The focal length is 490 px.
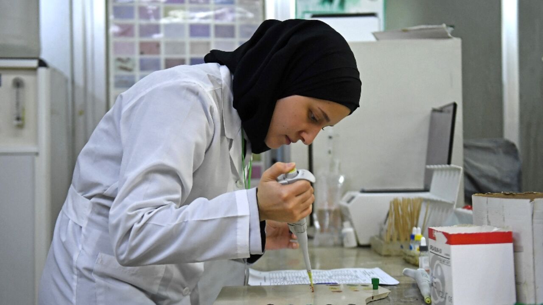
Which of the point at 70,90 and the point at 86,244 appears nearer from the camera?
the point at 86,244

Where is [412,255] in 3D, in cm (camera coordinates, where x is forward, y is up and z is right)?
(155, -33, 45)

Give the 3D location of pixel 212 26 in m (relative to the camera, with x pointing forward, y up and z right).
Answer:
(2.80, 0.72, -0.34)

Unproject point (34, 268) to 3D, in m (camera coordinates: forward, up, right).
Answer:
(2.05, -0.49, -1.00)

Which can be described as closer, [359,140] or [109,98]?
[359,140]

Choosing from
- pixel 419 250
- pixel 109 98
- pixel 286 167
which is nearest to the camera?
pixel 286 167

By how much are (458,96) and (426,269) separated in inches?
51.5

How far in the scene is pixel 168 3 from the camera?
2771 mm

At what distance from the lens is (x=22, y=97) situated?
2066 mm

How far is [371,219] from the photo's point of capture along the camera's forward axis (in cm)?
206

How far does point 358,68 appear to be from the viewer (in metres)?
2.29

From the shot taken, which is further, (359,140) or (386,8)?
(386,8)

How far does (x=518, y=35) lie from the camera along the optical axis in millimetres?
2738

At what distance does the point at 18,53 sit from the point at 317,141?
135 cm

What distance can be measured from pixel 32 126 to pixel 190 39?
1.04 meters

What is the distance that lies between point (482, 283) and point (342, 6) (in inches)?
85.7

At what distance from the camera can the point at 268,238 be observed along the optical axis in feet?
4.81

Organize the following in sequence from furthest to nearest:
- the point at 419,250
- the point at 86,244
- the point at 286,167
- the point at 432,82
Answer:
the point at 432,82 → the point at 419,250 → the point at 86,244 → the point at 286,167

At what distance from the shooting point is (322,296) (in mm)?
1088

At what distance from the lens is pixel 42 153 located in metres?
2.06

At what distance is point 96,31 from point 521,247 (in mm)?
2458

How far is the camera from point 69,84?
8.60 feet

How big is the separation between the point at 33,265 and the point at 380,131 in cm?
163
